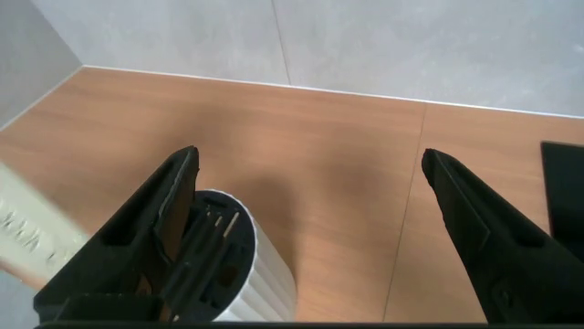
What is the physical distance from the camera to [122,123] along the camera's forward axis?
778mm

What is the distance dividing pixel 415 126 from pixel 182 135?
0.509m

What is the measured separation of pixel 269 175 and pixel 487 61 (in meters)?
0.425

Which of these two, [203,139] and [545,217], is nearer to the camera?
[545,217]

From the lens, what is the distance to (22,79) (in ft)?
2.851

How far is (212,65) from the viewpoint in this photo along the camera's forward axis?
77.9cm

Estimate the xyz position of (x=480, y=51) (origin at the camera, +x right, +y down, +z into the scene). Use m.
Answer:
(0.316, -0.183, 0.487)

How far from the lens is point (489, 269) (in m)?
0.085

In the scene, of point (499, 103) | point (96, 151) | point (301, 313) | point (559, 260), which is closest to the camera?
point (559, 260)

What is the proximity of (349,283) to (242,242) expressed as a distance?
8.22 inches

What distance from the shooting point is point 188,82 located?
843mm

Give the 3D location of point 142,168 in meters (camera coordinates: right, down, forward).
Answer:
(-0.319, 0.013, 0.648)

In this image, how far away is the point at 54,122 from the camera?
860 millimetres

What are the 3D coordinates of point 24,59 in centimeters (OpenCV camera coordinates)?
(-76.9, -29.8, 86.2)

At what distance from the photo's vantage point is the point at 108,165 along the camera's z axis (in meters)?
0.678

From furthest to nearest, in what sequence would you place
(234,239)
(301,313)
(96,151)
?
(96,151)
(301,313)
(234,239)

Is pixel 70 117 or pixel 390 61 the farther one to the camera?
pixel 70 117

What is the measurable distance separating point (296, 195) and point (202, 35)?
0.457 m

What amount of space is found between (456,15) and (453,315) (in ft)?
1.410

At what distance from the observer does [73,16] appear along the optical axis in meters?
0.853

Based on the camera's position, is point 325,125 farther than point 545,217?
Yes

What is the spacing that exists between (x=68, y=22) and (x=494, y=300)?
116.8cm

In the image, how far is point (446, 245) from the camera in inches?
16.54
